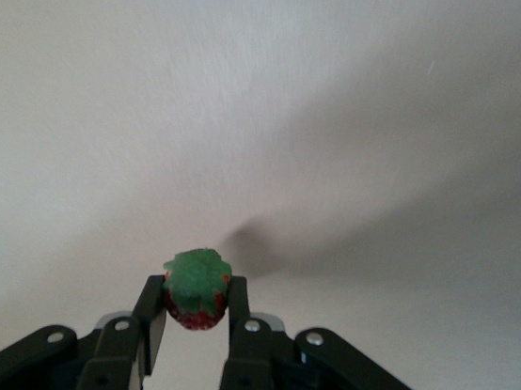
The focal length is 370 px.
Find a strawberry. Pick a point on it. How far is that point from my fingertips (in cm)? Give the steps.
Where the fingertips would meet: pixel (198, 298), depth ≈ 16.4 cm
Strawberry: pixel (197, 276), depth ≈ 14.6 cm
Forward = object depth - fingertip depth = 14.6 - 16.4 = -1.8 cm
Right of the fingertips ≈ 0.1 cm
Down from the fingertips ≈ -1.5 cm
Straight-line distance = √(forward² + right² + down²) = √((-1.8)² + 0.1² + (-1.5)²) = 2.3 cm
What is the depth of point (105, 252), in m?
0.231
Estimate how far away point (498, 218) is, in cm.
15.6
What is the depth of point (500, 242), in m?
0.158
